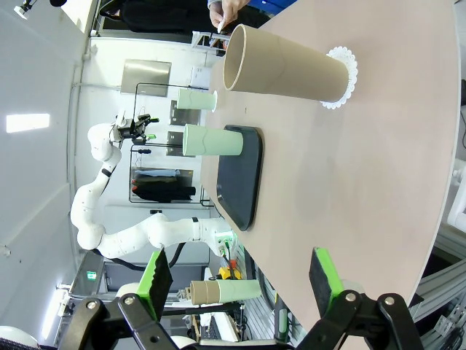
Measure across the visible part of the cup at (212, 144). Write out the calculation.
Physical span ≈ 7.1 cm
Edges: (212, 128), (212, 154)
Apparent span = 154 - 128 = 26 px
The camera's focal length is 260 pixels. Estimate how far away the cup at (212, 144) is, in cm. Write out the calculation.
Distance from the camera = focal length × physical span / apparent span = 260 × 7.1 / 26 = 71.0 cm
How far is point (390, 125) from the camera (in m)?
0.260
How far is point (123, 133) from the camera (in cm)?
105.9
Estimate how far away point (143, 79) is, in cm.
399.9
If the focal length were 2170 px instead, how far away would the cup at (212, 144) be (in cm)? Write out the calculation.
Distance from the camera = focal length × physical span / apparent span = 2170 × 7.1 / 26 = 592.6 cm
